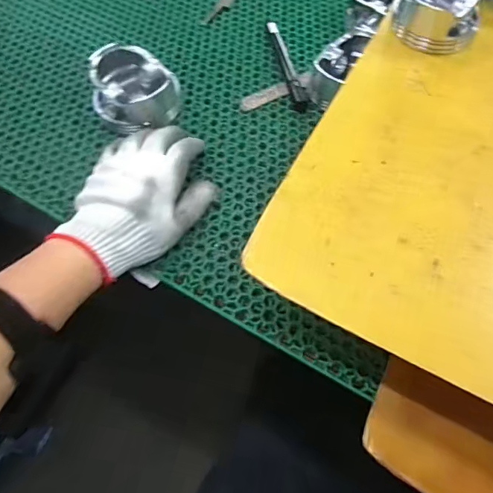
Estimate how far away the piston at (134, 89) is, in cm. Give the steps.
Edge pixels: (92, 89), (181, 89)
Actual size across the line of sight: about 9.2 cm
Apparent size = 181 - 92 = 89 px
Focal length: about 460 px
Depth = focal length * actual size / apparent size = 460 * 9.2 / 89 = 47.6 cm
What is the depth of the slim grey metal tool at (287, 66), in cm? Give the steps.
Edge pixels: (271, 21), (304, 112)
Actual size across the line of sight: about 11.0 cm
Apparent size = sqrt((304 - 271)^2 + (112 - 21)^2) = 97 px
Depth = focal length * actual size / apparent size = 460 * 11.0 / 97 = 52.2 cm
